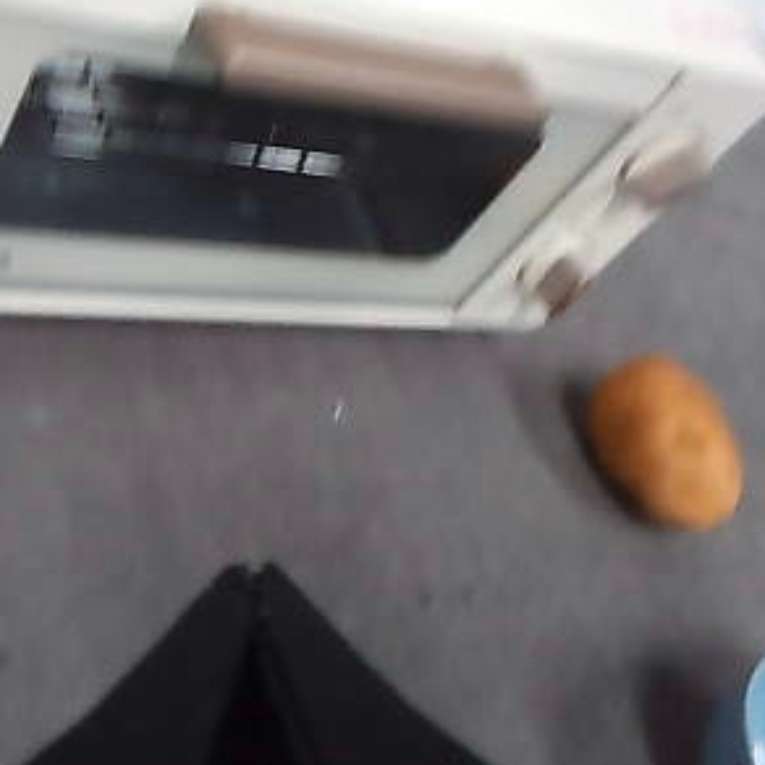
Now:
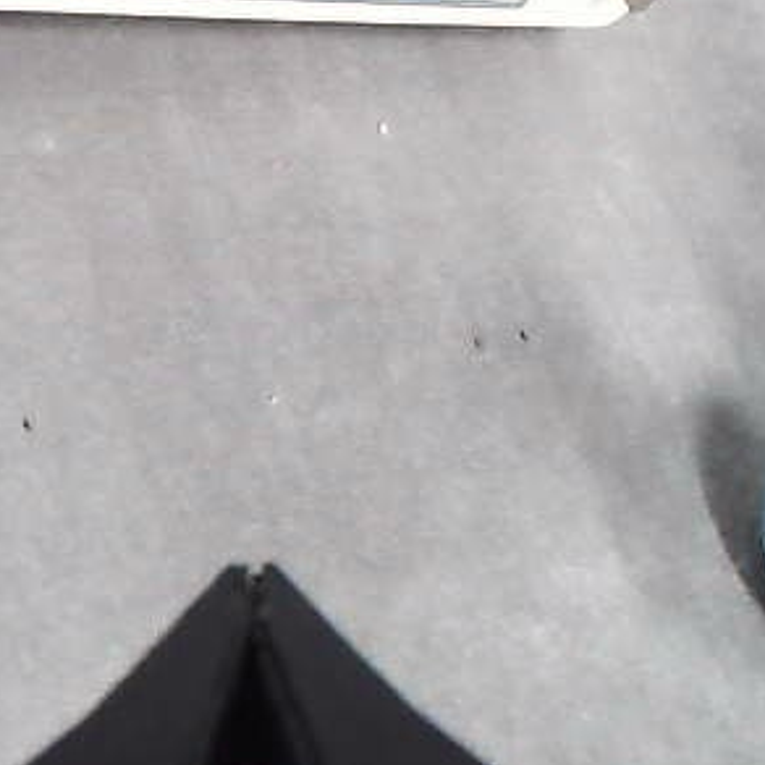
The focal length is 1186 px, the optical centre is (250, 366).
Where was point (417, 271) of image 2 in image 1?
[367, 533]
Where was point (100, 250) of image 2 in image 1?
[79, 508]
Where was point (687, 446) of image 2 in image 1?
[628, 701]
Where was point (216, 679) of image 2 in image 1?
on the gripper
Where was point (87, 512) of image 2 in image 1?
hidden
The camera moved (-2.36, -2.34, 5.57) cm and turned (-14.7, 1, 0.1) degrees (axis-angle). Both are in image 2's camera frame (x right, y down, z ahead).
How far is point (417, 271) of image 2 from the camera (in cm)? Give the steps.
Same point in image 1: (367, 533)
Lens distortion: small
With the camera's turn undone = (367, 533) rotated by (14.7, -1, -0.1) degrees = (346, 227)
Parallax in x = 346 - 417 = -71 px
Pixels from centre = 346 - 250 = 96 px
Depth = (focal length × move right - pixels from centre × move ahead) / parallax = (1186 × (-2.36) - 96 × 5.57) / (-71) = (-2798.96 - 534.72) / (-71) = -3333.68 / (-71) = 47.0 cm
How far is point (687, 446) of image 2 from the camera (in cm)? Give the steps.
Same point in image 1: (628, 701)
Lens distortion: small
With the camera's turn undone = (628, 701) rotated by (14.7, -1, -0.1) degrees = (592, 387)
Parallax in x = 592 - 687 = -95 px
Pixels from centre = 592 - 250 = 342 px
Depth = (focal length × move right - pixels from centre × move ahead) / parallax = (1186 × (-2.36) - 342 × 5.57) / (-95) = (-2798.96 - 1904.94) / (-95) = -4703.9 / (-95) = 49.5 cm
